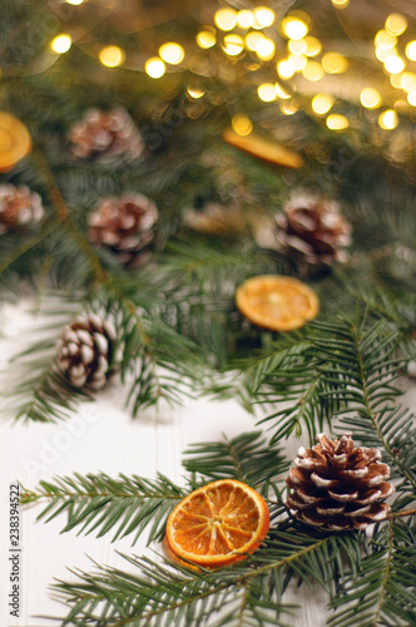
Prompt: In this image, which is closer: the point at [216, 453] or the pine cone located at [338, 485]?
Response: Should be the pine cone located at [338, 485].

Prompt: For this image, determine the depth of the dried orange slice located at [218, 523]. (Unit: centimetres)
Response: The camera is 48.9 centimetres from the dried orange slice located at [218, 523].

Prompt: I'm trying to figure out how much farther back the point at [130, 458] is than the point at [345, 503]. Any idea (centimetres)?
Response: My estimate is 9.6 centimetres.

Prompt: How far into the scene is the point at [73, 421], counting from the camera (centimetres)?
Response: Maybe 59.5 centimetres.

